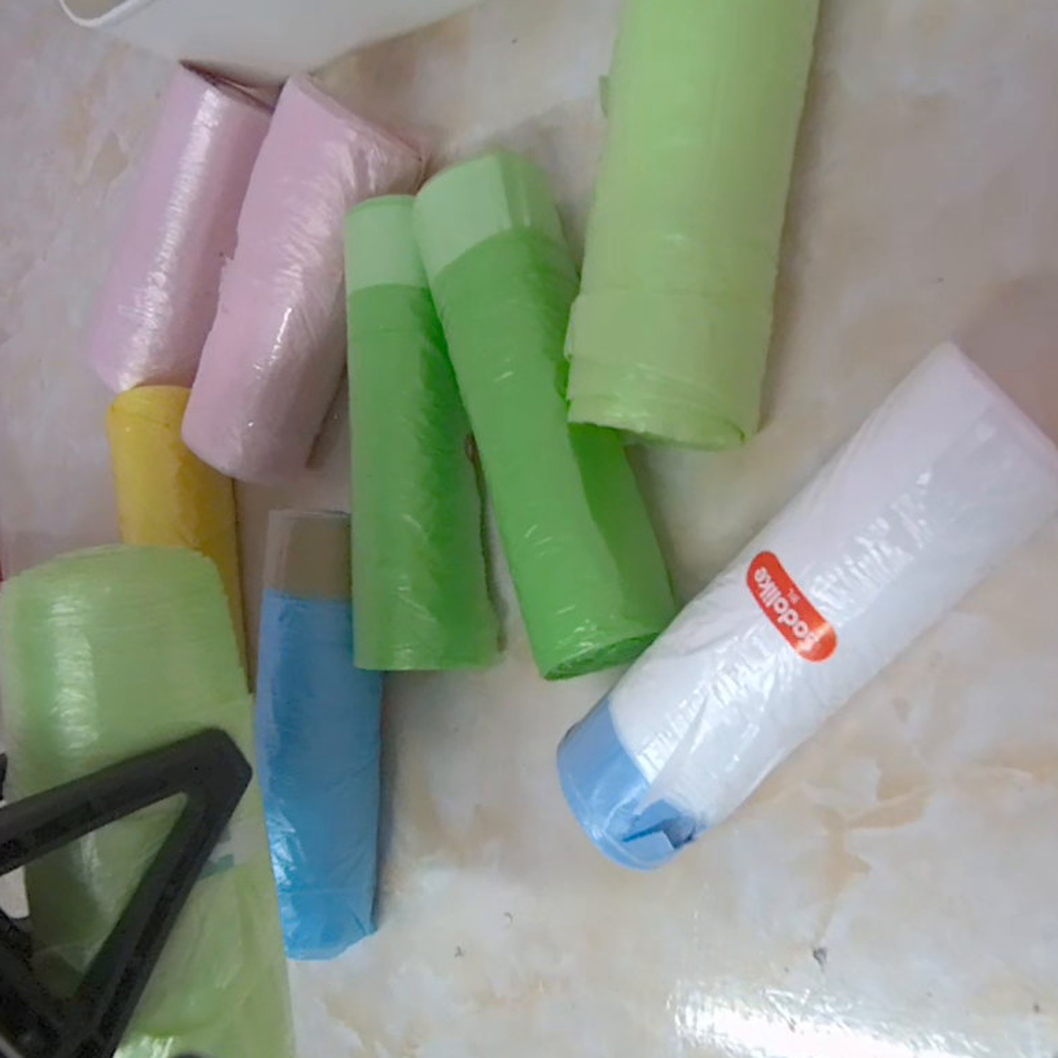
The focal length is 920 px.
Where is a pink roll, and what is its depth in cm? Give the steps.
Position in the image: (268, 375)
Opposite edges: (219, 468), (357, 116)
Span in the image = sqrt((357 - 219)^2 + (468 - 116)^2) = 378 px
Physical span ≈ 13.0 cm
Distance from the camera = focal length * physical span / span in the image = 920 * 13.0 / 378 = 31.6 cm
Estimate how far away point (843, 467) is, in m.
0.21
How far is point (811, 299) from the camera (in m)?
0.26
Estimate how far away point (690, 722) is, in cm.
23.1
